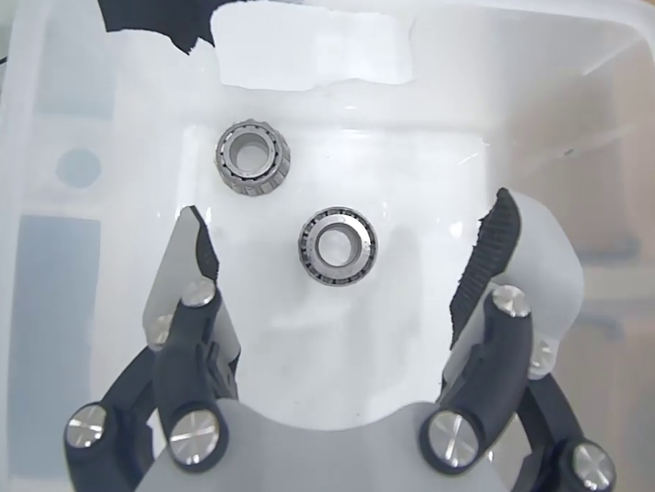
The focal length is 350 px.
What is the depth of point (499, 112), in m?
0.167
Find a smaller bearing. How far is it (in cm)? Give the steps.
Pixel: (266, 172)
Endpoints: (236, 124), (269, 191)
Apparent size = √((269 - 236)² + (191 - 124)²) = 75 px
Real size ≈ 3.7 cm
Depth = focal length × real size / apparent size = 350 × 3.7 / 75 = 17.3 cm
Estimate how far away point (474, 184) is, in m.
0.187
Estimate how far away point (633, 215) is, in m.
0.104
